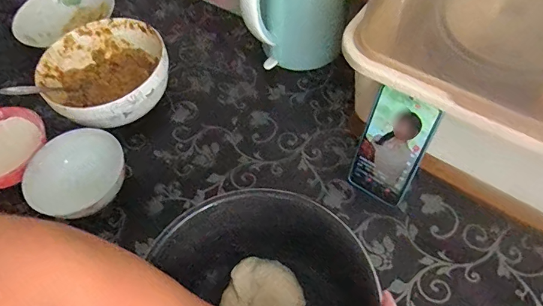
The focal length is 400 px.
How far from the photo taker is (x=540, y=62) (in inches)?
22.71

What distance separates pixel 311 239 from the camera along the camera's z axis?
535 millimetres

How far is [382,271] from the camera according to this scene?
535mm

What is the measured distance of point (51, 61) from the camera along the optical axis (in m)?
0.71

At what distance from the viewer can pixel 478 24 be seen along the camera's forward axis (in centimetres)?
61.2

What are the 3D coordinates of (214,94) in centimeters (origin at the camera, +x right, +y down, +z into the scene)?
(-10.5, -10.8, 74.6)

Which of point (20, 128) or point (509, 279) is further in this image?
point (20, 128)

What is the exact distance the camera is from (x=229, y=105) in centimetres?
72.8

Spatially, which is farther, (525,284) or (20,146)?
(20,146)

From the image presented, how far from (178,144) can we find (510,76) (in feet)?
1.70

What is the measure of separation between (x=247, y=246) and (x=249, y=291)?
0.206ft

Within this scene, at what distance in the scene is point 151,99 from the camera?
0.66 metres

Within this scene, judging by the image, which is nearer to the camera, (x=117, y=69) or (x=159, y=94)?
(x=159, y=94)

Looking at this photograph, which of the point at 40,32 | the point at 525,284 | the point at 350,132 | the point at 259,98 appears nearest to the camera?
the point at 525,284

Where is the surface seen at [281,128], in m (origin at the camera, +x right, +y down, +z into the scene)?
(0.018, -0.041, 0.685)

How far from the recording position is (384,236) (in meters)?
0.56

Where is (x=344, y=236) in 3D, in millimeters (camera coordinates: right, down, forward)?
(96, 110, 533)

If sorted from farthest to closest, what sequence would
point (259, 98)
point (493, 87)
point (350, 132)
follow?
point (259, 98)
point (350, 132)
point (493, 87)

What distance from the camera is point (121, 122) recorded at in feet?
2.17

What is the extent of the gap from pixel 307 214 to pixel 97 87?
455 mm

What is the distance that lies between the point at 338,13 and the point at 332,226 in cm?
38.4

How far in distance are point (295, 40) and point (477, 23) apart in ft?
0.95

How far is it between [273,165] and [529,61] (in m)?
0.40
